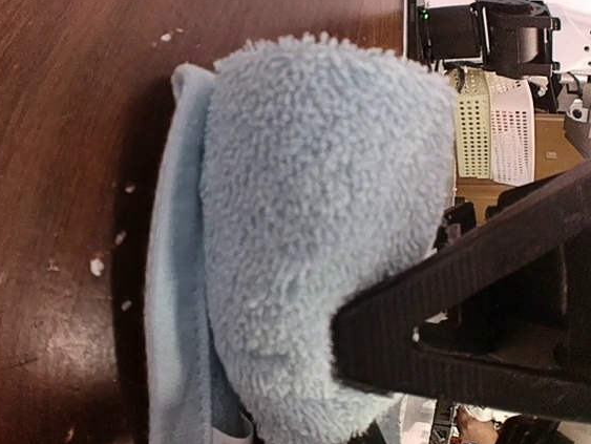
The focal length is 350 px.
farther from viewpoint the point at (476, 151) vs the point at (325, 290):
the point at (476, 151)
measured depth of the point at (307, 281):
5.9 cm
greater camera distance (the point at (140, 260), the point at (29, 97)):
the point at (140, 260)
